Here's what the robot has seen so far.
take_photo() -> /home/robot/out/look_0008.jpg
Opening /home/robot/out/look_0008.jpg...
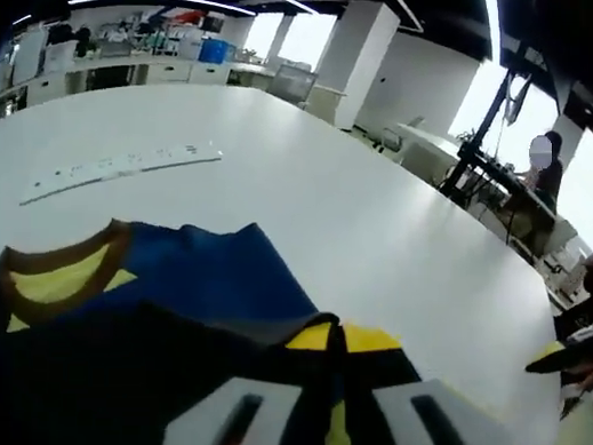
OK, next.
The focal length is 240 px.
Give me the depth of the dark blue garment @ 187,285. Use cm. The camera is 14.7 cm from the dark blue garment @ 187,285.
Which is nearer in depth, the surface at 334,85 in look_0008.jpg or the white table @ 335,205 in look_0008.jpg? The white table @ 335,205 in look_0008.jpg is the nearer one.
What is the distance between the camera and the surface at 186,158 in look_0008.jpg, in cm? It's roughly 28.6 cm from the lens.
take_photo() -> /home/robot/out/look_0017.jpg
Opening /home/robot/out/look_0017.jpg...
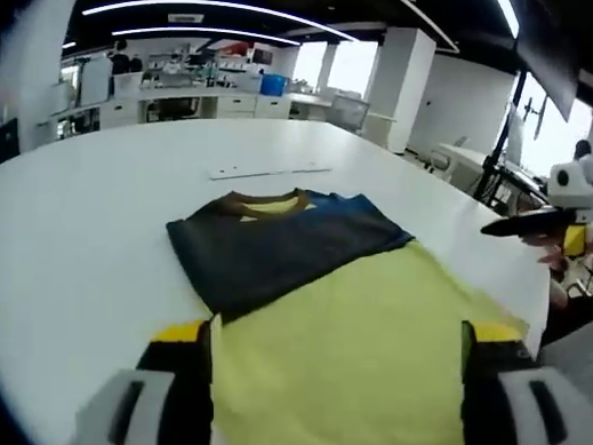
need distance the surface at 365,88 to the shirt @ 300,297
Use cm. It comes to 572.6 cm.
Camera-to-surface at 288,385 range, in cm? Its depth is about 15.6 cm.
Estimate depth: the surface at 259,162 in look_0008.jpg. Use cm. I'd estimate 33.9 cm.
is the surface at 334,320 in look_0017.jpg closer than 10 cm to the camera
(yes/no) No.
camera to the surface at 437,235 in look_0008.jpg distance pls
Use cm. I'd say 32.1 cm.
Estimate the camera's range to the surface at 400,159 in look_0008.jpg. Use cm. I'd say 221.0 cm.
